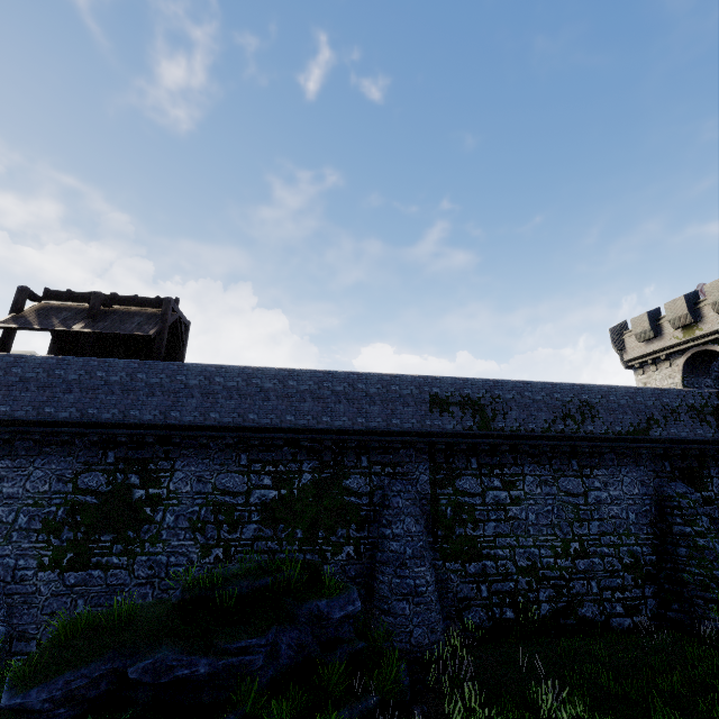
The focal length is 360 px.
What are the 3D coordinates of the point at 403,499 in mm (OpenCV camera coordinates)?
(1805, 5690, 14625)

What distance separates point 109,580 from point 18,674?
5414 millimetres

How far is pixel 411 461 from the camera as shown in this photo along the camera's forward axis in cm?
1573

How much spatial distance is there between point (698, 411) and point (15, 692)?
26.9 meters

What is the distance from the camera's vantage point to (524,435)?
16312mm

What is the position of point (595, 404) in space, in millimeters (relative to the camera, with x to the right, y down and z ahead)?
(11419, 2197, 17359)

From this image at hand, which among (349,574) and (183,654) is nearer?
(183,654)

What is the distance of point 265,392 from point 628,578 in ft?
58.0

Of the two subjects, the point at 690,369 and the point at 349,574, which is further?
the point at 690,369

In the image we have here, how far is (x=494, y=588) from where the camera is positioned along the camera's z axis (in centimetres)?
1474

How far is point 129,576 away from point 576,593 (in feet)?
58.2

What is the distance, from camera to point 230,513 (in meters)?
14.1

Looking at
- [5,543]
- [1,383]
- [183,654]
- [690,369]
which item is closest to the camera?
[183,654]

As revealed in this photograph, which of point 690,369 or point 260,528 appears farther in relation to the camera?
point 690,369

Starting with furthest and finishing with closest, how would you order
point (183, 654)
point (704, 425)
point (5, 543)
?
point (704, 425) > point (5, 543) > point (183, 654)

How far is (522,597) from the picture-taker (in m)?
14.8

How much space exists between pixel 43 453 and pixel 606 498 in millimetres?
23778

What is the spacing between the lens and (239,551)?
541 inches

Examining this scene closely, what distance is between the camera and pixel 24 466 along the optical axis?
13.5 m

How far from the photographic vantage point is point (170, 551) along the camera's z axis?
44.0 ft

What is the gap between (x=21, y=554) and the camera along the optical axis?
500 inches

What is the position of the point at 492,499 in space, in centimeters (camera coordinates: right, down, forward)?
(584, 614, 1578)

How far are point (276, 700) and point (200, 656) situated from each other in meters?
1.95
